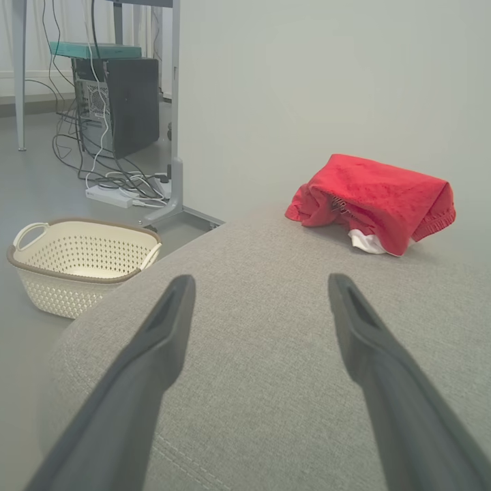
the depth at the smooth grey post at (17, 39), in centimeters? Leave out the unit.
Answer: 141.3
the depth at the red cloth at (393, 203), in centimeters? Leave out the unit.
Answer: 40.1
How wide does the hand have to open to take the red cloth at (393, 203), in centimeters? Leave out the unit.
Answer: 9.3
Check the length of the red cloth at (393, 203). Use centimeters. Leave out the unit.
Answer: 17.8
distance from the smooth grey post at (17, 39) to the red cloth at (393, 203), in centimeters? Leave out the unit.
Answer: 178.6
